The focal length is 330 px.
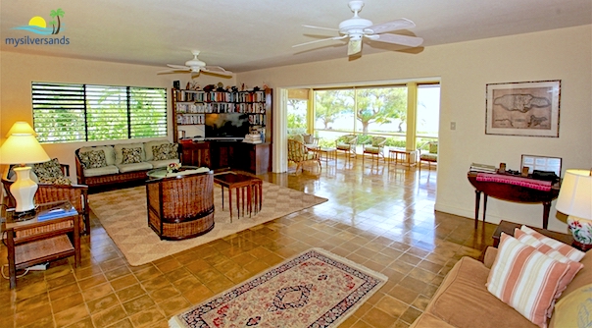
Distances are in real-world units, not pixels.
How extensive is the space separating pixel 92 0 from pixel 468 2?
342 cm

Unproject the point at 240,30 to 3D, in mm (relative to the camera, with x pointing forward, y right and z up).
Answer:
(4133, -691, 1656)

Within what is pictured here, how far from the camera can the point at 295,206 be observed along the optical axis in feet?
17.2

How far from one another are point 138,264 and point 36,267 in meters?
0.92

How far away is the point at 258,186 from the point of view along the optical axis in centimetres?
497

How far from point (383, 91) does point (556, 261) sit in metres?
8.95

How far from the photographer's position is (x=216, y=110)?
8.52 m

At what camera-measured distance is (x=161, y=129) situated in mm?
7719

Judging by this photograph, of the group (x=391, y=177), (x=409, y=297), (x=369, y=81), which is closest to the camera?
(x=409, y=297)

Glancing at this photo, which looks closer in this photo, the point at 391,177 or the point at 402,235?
the point at 402,235

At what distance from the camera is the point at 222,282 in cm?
300

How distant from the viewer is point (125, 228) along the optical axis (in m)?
4.29

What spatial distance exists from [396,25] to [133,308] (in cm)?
298

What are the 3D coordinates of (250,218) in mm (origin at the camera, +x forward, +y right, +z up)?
(4688, -645, -770)

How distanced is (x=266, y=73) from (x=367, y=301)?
21.1 ft

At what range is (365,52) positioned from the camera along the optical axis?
551cm

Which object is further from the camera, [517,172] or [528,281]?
[517,172]

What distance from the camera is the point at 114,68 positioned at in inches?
267

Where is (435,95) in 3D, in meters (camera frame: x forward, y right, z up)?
(9.05, 3.82, 1.86)

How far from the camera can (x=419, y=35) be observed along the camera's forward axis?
4.27 m

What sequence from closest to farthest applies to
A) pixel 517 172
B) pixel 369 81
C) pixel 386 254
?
pixel 386 254
pixel 517 172
pixel 369 81

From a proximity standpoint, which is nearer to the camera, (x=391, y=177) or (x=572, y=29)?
(x=572, y=29)

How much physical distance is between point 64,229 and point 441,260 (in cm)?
376
